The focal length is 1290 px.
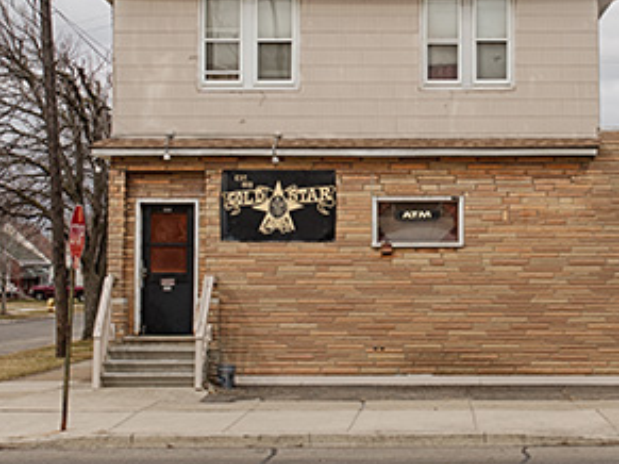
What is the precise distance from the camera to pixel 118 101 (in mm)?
21858

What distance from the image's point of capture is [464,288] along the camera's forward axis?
2097 cm

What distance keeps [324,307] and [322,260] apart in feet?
2.50

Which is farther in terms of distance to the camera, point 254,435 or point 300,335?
point 300,335

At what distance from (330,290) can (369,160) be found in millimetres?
2211

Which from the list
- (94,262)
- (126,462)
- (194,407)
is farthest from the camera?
(94,262)

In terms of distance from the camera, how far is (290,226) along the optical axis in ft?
69.9

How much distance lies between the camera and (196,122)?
21.6m

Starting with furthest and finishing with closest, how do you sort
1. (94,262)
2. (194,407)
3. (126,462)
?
(94,262) > (194,407) > (126,462)

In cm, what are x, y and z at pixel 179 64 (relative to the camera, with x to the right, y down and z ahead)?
(-215, -280, 2174)

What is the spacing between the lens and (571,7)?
21038 mm

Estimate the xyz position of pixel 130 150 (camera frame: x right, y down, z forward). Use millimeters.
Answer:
(-2891, -1346, 21360)

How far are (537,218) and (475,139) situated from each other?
1.64 m

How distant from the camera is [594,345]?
20.7m

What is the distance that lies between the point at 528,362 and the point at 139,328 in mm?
6579

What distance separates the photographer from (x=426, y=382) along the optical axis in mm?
20911

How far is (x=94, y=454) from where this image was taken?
51.6ft

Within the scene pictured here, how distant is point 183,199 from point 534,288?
5998mm

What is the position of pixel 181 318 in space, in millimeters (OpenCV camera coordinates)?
(-2139, 1448, 22310)

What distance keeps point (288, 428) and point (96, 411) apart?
3.28 meters

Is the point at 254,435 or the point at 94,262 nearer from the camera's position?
the point at 254,435

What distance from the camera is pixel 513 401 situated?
19203 millimetres

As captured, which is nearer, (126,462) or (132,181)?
(126,462)
